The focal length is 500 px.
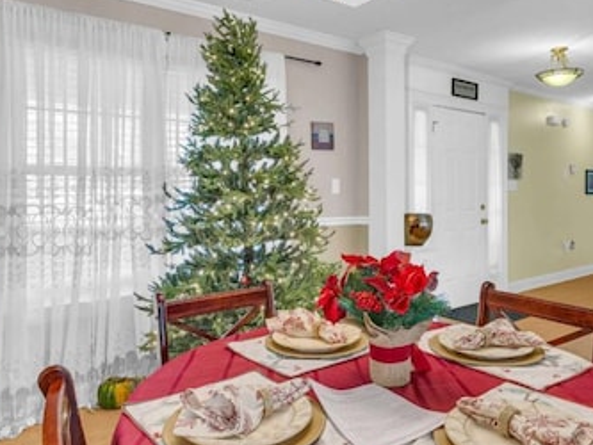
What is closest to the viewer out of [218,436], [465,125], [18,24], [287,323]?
[218,436]

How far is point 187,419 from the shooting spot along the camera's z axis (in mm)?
1004

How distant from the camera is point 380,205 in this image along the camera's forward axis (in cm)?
394

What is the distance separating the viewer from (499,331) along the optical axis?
4.88ft

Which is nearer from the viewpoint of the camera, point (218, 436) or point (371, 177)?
point (218, 436)

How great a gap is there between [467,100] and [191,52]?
3.12 metres

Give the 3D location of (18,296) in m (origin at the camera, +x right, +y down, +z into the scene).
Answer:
(-1.39, 0.36, 2.62)

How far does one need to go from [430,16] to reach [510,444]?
3.11 m

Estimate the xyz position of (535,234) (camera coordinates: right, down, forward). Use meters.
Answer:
(2.88, 0.12, 5.95)

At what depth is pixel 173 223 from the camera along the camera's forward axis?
115 inches

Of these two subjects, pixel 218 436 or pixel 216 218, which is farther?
pixel 216 218

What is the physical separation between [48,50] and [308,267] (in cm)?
180

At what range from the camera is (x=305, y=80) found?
12.2ft

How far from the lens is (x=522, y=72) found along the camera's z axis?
16.3 feet

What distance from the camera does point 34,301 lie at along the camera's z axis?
8.79ft

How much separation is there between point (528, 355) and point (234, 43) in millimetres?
2117

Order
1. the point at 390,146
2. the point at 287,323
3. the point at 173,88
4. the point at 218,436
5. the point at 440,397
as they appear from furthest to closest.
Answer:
the point at 390,146
the point at 173,88
the point at 287,323
the point at 440,397
the point at 218,436

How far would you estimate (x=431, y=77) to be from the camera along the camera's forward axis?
470cm

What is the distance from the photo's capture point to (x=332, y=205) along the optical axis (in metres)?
3.94

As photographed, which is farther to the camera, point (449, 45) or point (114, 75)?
point (449, 45)

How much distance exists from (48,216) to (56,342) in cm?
66

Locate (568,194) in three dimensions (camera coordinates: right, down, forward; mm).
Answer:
(3568, -374, 6403)

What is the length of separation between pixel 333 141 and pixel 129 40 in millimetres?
1694
